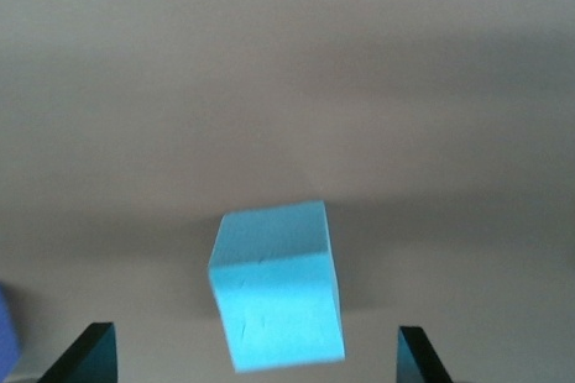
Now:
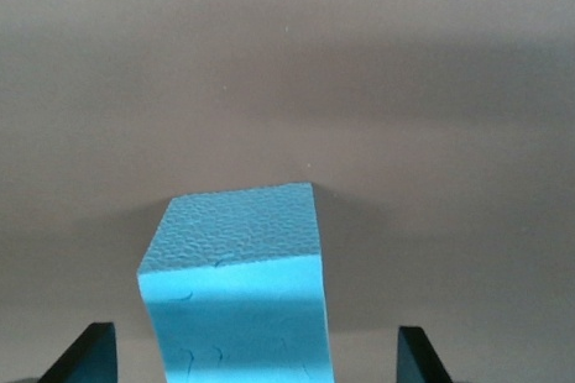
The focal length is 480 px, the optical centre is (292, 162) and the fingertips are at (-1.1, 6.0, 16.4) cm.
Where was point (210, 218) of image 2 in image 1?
[253, 228]
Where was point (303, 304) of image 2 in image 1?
[318, 289]
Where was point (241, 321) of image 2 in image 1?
[276, 300]
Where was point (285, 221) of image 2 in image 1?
[304, 230]
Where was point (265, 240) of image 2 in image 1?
[291, 244]
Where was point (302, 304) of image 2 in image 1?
[317, 289]
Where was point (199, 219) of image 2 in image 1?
[246, 229]
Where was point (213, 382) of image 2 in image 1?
[259, 343]
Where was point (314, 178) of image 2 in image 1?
[326, 197]
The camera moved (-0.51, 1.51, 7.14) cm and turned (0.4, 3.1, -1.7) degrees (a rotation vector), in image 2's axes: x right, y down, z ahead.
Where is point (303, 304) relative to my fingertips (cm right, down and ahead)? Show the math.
In image 1: (318, 289)
Lens distortion: small
Corrected for the turn = (318, 289) rotated by (-0.4, -3.1, 1.7) degrees = (288, 293)
Parallax in x = 288 - 303 = -15 px
Pixels from centre = 288 - 292 = -4 px
Depth = (focal length * move right - pixels from centre * move ahead) / parallax = (480 * (-0.51) - (-4) * 7.14) / (-15) = (-244.8 - (-28.56)) / (-15) = -216.24 / (-15) = 14.4 cm
Right of the camera = (x - centre x) * depth / focal length = (303 - 292) * 14.4 / 480 = 0.3 cm
Down from the camera = (y - centre y) * depth / focal length = (304 - 162) * 14.4 / 480 = 4.3 cm
Offset = (right, down, depth) - fingertips = (0.3, 4.3, 14.4) - (-1.1, 6.0, 16.4) = (1.4, -1.7, -2.0) cm
Between the fingers? no
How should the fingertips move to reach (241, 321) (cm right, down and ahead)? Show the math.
In image 1: (276, 300)
Lens distortion: small
Corrected for the turn = (276, 300) rotated by (-0.4, -3.1, 1.7) degrees = (246, 303)
Parallax in y = 303 - 321 = -18 px
Pixels from centre = 303 - 162 = 141 px
Depth = (focal length * move down - pixels from centre * move ahead) / parallax = (480 * 1.51 - 141 * 7.14) / (-18) = (724.8 - 1006.74) / (-18) = -281.94 / (-18) = 15.7 cm
Right of the camera = (x - centre x) * depth / focal length = (241 - 292) * 15.7 / 480 = -1.7 cm
Down from the camera = (y - centre y) * depth / focal length = (321 - 162) * 15.7 / 480 = 5.2 cm
Offset = (right, down, depth) - fingertips = (-1.7, 5.2, 15.7) - (-1.1, 6.0, 16.4) = (-0.6, -0.8, -0.7) cm
Between the fingers? yes
